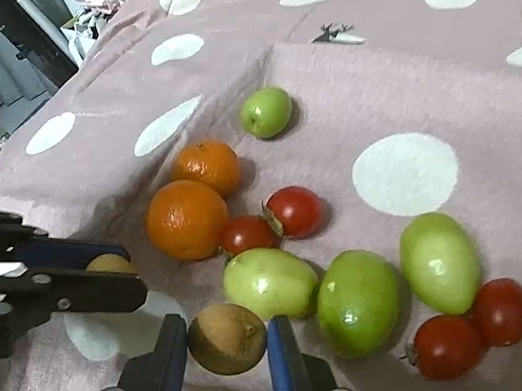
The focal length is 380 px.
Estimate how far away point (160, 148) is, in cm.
25.9
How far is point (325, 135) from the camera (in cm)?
25.8
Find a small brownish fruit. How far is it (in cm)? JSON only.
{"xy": [227, 338], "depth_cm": 11.5}
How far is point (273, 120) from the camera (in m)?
0.26
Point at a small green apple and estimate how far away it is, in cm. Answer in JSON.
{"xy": [265, 111], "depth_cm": 25.8}
